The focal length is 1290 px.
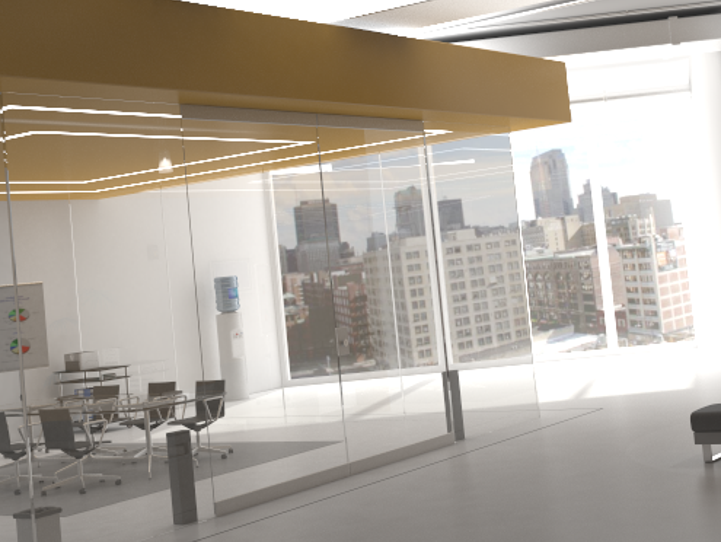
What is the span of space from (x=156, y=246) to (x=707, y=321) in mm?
12146

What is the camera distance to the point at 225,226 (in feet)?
35.2

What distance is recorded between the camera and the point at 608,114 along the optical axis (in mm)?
21699

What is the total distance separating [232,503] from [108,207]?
260cm

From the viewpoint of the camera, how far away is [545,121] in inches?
565

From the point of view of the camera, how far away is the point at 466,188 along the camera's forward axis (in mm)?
13691

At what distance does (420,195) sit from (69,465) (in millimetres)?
4993

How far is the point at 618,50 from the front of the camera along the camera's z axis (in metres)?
14.9

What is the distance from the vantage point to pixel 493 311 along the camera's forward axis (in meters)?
13.9

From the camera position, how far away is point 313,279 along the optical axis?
11587 millimetres

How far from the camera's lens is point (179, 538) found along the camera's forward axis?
31.8ft

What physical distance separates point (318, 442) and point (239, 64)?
11.2 feet

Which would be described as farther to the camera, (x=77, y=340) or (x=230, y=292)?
(x=230, y=292)

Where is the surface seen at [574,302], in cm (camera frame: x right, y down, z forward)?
(363, 53, 2180)

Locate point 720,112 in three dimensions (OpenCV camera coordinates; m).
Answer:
(4.67, -2.04, 16.40)

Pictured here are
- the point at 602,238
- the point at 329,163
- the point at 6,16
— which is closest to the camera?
the point at 6,16

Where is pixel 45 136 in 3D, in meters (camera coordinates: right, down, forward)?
(-2.24, -0.97, 9.34)

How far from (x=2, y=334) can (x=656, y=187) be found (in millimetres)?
14642

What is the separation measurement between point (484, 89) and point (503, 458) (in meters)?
3.82

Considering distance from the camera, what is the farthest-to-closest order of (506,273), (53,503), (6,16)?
(506,273), (53,503), (6,16)

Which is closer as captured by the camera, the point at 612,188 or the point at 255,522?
the point at 255,522

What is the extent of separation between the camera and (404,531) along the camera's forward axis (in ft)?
29.6

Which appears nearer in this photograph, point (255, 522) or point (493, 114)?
point (255, 522)
